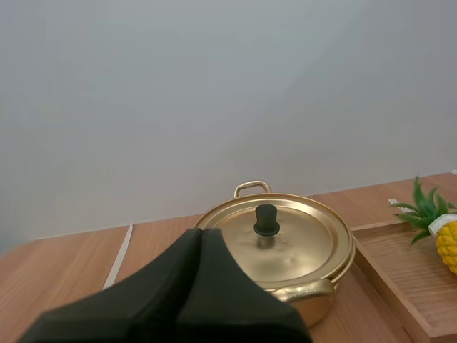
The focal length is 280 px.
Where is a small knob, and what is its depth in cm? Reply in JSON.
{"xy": [267, 226], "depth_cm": 29.1}
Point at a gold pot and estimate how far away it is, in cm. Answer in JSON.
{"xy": [298, 262], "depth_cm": 25.4}
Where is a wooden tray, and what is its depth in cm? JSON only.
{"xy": [410, 276], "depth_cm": 30.2}
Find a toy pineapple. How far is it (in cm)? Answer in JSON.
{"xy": [429, 214], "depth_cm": 32.5}
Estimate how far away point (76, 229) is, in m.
0.507
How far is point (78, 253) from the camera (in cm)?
44.6
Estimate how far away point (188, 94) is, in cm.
43.5
